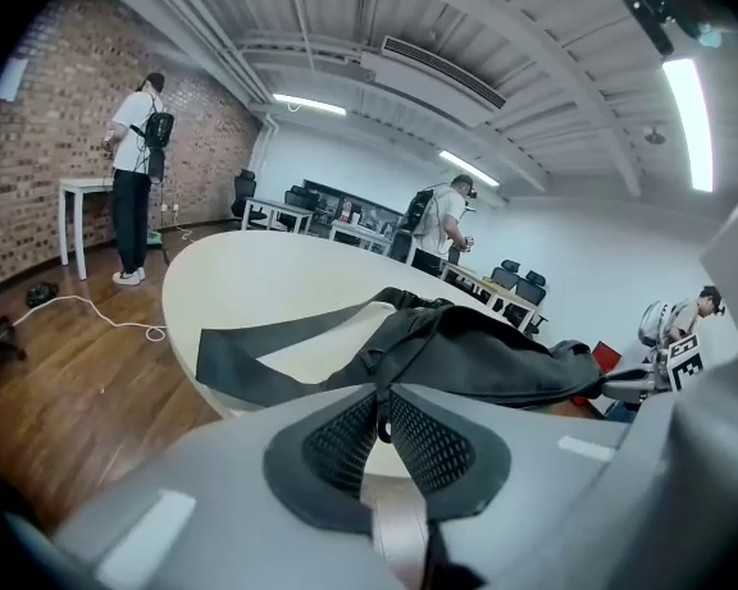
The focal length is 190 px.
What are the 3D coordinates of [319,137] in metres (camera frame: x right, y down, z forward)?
(-1.132, -3.443, 3.508)

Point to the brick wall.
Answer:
(196, 135)

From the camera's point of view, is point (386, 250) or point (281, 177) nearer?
point (386, 250)

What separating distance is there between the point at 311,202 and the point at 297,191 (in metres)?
0.41

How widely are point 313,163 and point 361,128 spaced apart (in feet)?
4.25

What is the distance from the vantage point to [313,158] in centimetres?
370.9

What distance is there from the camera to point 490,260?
3889 mm

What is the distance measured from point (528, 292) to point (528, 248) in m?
1.00

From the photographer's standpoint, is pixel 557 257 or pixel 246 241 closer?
pixel 246 241

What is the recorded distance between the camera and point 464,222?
14.351 feet

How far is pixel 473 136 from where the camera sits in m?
2.17

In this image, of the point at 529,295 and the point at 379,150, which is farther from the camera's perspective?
the point at 379,150

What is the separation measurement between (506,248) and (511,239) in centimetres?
21.8

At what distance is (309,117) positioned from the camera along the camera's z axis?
2.87 m

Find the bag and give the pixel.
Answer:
(486, 360)

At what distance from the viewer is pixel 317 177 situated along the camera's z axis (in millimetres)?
3919

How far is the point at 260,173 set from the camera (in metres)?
3.69

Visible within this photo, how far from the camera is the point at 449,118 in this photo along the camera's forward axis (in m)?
2.04

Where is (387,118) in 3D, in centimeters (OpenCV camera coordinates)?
(31.6, -355.2, 306.0)
